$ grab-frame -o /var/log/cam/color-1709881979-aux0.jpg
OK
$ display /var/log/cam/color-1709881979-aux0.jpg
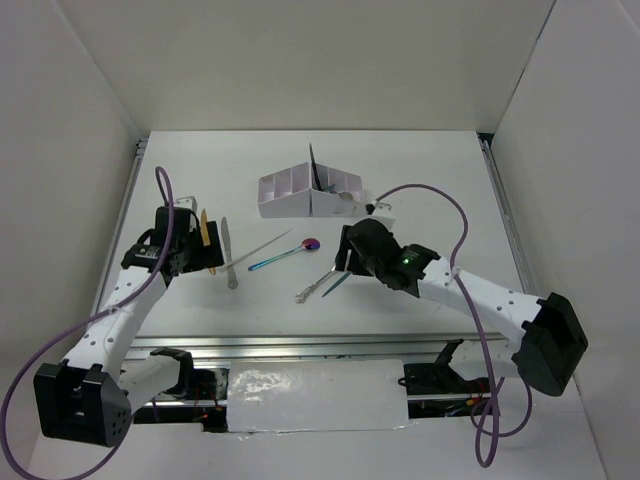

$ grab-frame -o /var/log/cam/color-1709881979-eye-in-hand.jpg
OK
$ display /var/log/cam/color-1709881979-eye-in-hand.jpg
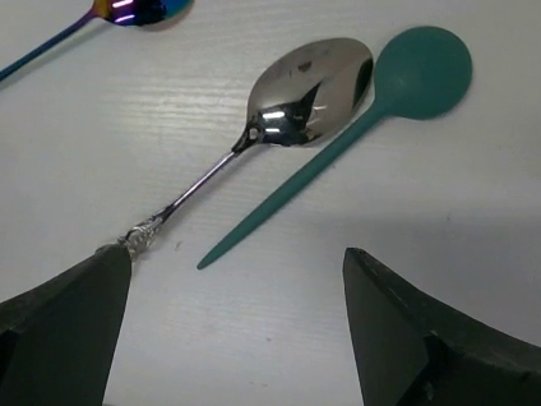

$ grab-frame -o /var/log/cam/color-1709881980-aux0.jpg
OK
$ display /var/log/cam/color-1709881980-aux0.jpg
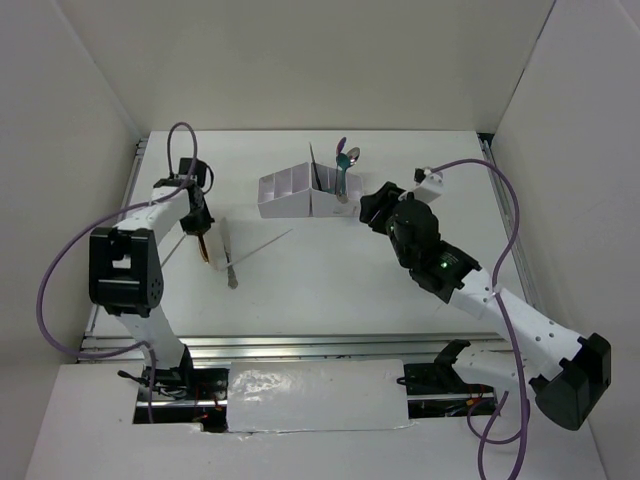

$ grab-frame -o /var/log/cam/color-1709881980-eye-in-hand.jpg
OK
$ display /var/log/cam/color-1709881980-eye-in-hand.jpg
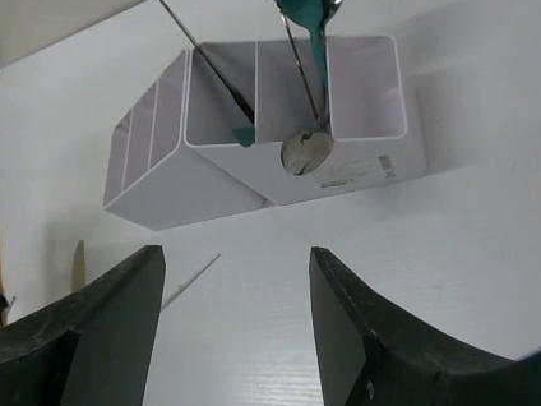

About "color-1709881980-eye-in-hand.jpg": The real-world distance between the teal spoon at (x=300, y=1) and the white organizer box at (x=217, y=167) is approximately 0.14 m.
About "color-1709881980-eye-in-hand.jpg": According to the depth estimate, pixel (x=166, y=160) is 0.38 m from the camera.
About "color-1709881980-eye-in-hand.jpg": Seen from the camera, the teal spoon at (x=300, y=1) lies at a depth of 0.36 m.
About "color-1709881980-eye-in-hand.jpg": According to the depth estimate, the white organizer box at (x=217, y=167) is 0.39 m from the camera.
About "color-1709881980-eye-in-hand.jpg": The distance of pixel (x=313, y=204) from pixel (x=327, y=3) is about 0.17 m.
